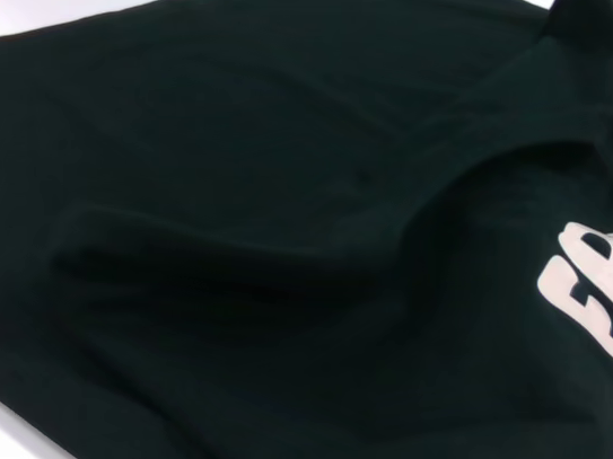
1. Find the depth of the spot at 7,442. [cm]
22.3 centimetres
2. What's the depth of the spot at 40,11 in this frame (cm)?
48.8 centimetres
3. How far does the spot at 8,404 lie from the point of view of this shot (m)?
0.235 metres
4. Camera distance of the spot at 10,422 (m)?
0.229 metres
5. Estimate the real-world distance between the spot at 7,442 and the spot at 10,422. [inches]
0.3 inches
